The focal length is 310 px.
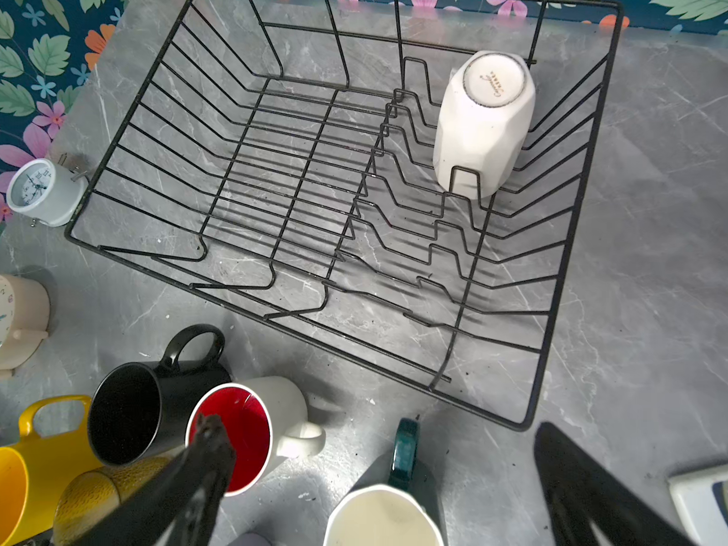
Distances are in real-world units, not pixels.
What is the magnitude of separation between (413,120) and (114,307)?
0.468 meters

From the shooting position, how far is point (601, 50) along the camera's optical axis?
347mm

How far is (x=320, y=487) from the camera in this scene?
1.073ft

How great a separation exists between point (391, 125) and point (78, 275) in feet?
1.610

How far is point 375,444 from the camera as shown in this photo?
12.67 inches

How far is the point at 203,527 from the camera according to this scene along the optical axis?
0.289 feet

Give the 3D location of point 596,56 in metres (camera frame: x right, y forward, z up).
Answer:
(0.281, 0.347, 0.246)

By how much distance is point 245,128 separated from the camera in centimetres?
44.7

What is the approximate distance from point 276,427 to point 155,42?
24.99 inches

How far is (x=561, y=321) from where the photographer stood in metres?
0.301

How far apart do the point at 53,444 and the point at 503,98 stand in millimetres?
511

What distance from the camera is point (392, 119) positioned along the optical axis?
0.395 metres

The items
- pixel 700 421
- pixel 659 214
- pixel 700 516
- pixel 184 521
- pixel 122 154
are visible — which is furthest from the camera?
pixel 122 154

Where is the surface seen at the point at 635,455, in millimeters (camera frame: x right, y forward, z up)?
(244, 266, -154)

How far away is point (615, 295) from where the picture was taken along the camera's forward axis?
29.4cm

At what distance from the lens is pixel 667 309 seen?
11.06 inches

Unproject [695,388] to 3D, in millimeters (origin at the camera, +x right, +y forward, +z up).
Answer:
(301, 264, -99)

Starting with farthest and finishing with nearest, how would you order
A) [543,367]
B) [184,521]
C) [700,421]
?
[700,421] → [543,367] → [184,521]

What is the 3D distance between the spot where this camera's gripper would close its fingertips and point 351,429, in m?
0.259

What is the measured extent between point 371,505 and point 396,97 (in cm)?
40.9

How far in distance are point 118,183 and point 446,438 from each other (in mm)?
569

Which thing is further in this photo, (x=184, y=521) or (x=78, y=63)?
(x=78, y=63)

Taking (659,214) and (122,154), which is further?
(122,154)

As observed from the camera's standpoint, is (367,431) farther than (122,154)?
No

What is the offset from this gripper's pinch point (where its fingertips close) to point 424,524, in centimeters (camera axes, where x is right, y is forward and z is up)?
(3.6, 11.2, -11.0)

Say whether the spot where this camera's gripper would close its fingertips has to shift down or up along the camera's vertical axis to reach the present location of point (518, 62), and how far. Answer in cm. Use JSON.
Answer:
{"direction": "up", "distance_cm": 19.6}

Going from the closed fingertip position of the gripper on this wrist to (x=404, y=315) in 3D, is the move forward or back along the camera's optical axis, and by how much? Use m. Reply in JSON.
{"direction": "forward", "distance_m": 0.239}
